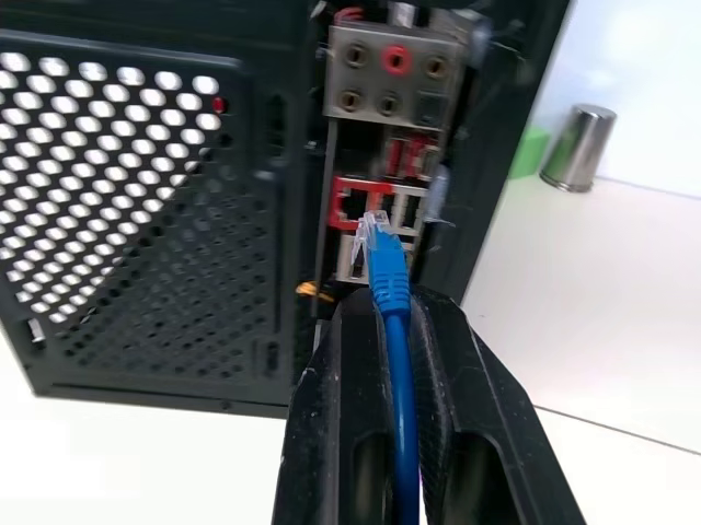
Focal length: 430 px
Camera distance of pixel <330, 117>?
13 centimetres
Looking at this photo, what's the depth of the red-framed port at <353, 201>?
15 centimetres
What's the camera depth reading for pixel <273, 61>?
12 centimetres
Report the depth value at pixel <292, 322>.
18 centimetres
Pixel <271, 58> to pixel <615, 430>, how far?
25 centimetres
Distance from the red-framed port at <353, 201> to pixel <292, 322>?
6 centimetres
